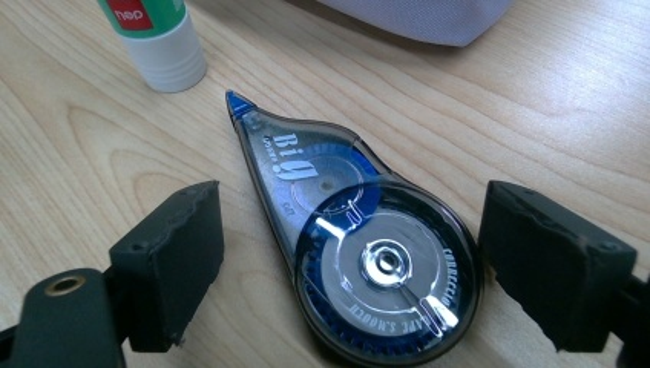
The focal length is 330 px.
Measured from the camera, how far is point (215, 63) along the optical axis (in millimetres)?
140

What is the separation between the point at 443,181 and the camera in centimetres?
11.3

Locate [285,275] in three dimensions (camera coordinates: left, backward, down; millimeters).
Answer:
(11, -98, 27)

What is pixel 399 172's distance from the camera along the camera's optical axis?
0.375 ft

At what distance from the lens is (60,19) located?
0.154 m

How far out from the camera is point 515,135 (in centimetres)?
12.2

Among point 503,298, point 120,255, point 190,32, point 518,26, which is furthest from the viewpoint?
point 518,26

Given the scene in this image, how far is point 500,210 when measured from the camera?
80 mm

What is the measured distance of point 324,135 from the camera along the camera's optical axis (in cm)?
10.0

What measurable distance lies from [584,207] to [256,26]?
14.7 cm

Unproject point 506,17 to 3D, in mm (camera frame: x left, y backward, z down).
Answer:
(-85, -154, -77)

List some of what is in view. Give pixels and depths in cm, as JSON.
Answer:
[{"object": "correction tape roller", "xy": [361, 253], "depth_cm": 8.7}, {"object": "glue stick", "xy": [152, 39], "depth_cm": 11.1}]

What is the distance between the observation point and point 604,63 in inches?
5.48

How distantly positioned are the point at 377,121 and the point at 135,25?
0.286 feet

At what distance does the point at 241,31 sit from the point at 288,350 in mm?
132

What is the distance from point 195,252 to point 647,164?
149 mm

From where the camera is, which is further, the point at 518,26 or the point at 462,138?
the point at 518,26

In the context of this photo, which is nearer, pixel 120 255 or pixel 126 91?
pixel 120 255
